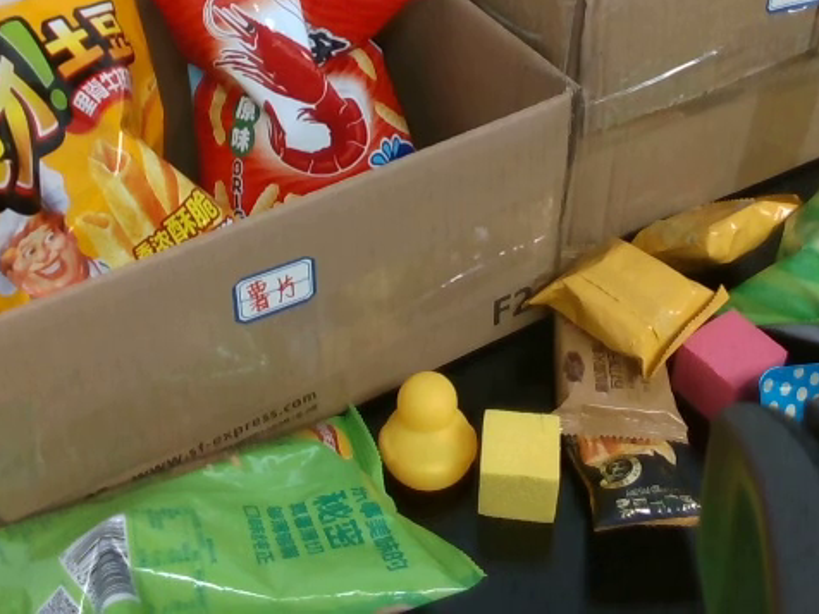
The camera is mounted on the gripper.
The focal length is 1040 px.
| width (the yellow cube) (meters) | 0.036 |
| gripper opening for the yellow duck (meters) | 0.045 |
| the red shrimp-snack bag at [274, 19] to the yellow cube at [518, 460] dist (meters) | 0.250 |
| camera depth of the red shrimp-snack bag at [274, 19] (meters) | 0.533 |
